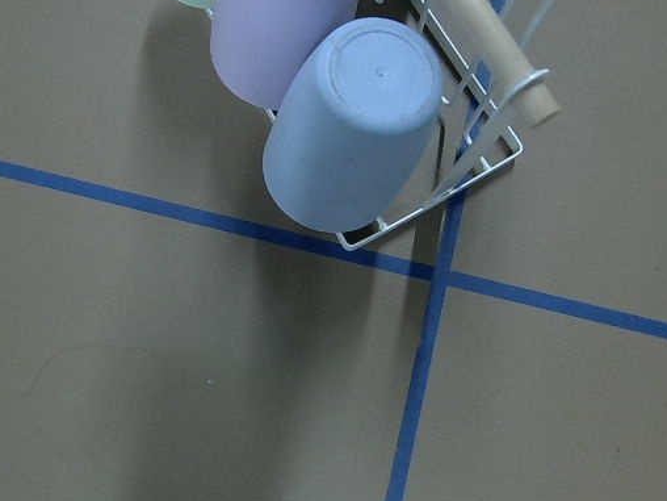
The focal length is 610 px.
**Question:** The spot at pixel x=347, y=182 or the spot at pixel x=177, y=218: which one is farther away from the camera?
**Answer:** The spot at pixel x=177, y=218

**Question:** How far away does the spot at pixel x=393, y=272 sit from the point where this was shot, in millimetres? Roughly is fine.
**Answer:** 391mm

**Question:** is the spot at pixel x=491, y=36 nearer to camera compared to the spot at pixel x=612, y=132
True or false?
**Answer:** True

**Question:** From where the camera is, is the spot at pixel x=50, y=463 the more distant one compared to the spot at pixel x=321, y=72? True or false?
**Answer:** True

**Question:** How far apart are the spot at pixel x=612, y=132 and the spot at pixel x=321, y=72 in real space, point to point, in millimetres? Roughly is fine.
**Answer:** 259mm

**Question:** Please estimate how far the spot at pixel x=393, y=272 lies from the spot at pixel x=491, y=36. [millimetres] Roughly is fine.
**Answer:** 188mm

